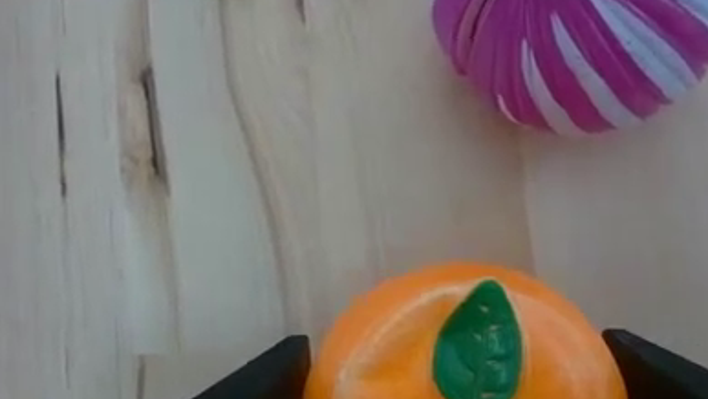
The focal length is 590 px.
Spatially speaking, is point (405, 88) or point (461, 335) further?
point (405, 88)

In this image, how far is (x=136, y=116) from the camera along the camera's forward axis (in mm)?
138

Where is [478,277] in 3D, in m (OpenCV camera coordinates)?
(0.018, 0.011, 0.083)

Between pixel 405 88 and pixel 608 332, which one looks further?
pixel 405 88

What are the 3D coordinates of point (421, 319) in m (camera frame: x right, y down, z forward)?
(0.009, 0.016, 0.079)

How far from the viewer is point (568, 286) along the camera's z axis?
0.121m

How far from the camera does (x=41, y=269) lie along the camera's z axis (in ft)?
0.441

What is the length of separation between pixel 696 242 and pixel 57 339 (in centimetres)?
13.9

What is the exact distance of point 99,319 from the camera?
0.131 metres

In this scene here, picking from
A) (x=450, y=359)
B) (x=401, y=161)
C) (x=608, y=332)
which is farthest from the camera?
(x=401, y=161)

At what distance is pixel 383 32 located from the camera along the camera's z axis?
0.135 metres

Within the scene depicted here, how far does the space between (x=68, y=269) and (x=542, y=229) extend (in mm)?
103

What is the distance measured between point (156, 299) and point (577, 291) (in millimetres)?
90

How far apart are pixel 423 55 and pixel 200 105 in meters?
0.051

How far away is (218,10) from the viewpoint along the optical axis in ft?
0.462

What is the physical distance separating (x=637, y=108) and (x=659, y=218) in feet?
0.107

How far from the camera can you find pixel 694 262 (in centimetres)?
11.8

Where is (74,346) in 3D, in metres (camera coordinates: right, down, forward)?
(-0.061, 0.032, 0.130)

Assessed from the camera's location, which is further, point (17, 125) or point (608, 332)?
point (17, 125)

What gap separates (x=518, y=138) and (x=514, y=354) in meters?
0.063

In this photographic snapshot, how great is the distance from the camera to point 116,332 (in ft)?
0.426

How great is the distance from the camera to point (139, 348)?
12.9 centimetres

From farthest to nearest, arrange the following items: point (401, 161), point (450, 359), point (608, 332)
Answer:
point (401, 161)
point (608, 332)
point (450, 359)
